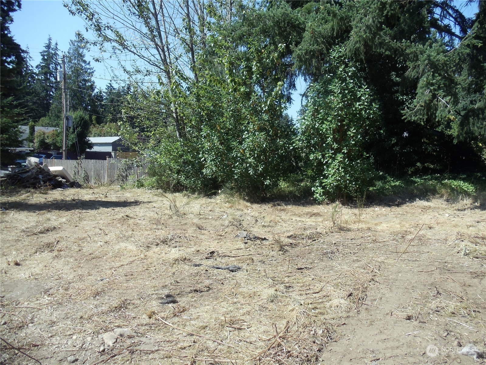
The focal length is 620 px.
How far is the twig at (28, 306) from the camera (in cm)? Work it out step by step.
Opposite edges: (15, 305), (41, 308)
Actual span ≈ 28.7 cm
Apparent span = √((41 − 15)² + (308 − 305)²) = 26 px
Depth = focal length × actual span / apparent span = 620 × 28.7 / 26 = 684.4 cm
